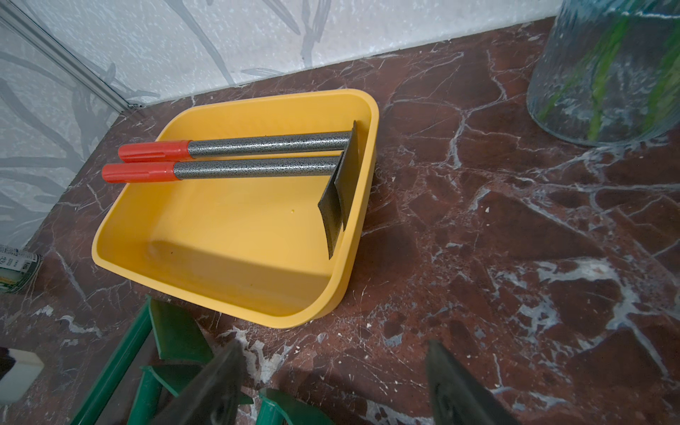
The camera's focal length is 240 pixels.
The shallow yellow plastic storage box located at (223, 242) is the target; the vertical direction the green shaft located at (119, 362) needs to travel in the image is up.
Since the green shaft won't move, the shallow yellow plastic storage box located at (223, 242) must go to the left in the image to meet it.
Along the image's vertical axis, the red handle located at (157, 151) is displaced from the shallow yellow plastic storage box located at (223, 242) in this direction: up.
